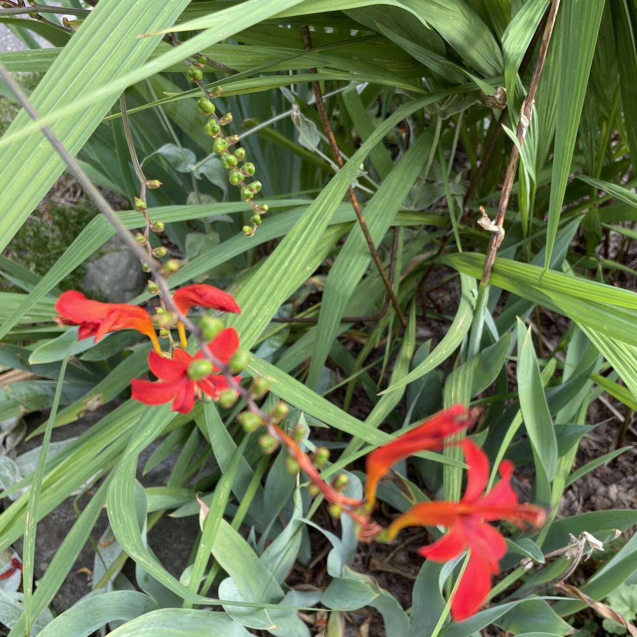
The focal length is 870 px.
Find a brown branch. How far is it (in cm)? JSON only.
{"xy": [341, 164], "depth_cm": 69.9}
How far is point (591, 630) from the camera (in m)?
0.839
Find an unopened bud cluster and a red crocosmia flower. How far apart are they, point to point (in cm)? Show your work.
Unopened bud cluster: pixel (225, 151), depth ≈ 56.4 cm
Red crocosmia flower: pixel (472, 528), depth ≈ 32.8 cm
Gap across the image ≈ 23.4 cm
Depth gap = 56.4 - 32.8 = 23.6 cm
Straight-line distance = sqrt(gap across the image^2 + depth gap^2) = sqrt(23.4^2 + 23.6^2) = 33.2 cm
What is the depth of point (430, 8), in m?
0.588
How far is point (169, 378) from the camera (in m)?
0.388
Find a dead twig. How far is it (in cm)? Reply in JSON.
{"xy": [522, 126], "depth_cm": 60.1}
